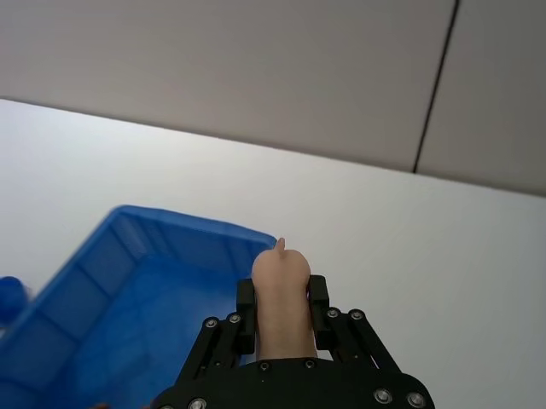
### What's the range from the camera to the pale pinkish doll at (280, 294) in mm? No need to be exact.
Approx. 162 mm.

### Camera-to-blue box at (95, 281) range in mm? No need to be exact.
Approx. 318 mm.

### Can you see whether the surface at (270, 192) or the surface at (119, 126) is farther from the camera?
The surface at (119, 126).

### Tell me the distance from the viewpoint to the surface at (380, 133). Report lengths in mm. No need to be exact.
Approx. 418 mm.

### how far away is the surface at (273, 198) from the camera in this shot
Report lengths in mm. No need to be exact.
Approx. 422 mm.

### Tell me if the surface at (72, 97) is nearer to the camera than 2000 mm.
Yep.

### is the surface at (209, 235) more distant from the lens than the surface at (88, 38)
Nope.

